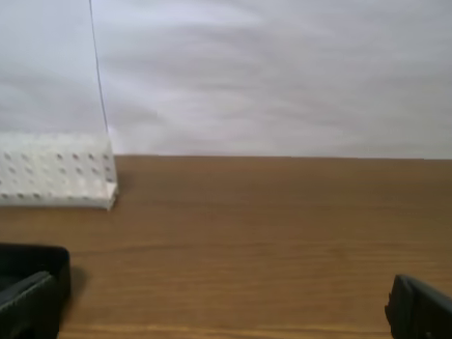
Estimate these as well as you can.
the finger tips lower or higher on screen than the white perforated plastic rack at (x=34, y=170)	lower
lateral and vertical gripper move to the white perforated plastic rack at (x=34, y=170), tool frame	10.1in to the left; 4.5in down
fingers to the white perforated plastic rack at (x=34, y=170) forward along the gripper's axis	12.9in
